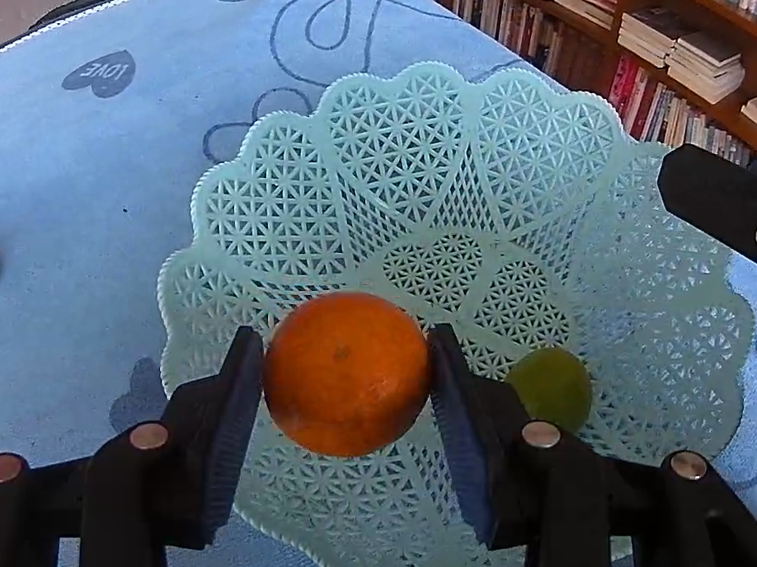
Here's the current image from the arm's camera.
Q: Starting at the camera, which would the arm touch after the longer straight move, the green tomato at (553, 385) or the orange at (347, 358)?
Options: the orange | the green tomato
A: the green tomato
Q: Should a centred tool travel towards or away from the right side of the frame to grab the blue cloth at (63, 151)?
Options: towards | away from
A: away from
Q: Which direction would be a mistaken instruction for sliding from the green tomato at (553, 385) over to the orange at (347, 358) in this image, right or left?
Options: right | left
A: right
Q: Which way, right or left, should the view swing so the shot moves off the orange at (347, 358) and onto the green tomato at (553, 385)?
Options: right | left
A: right
Q: If the green tomato at (553, 385) were perfectly sharp in this shot, would any blur on the orange at (347, 358) come from it being in front of the focus or behind the focus?
Options: behind the focus | in front of the focus
A: in front of the focus
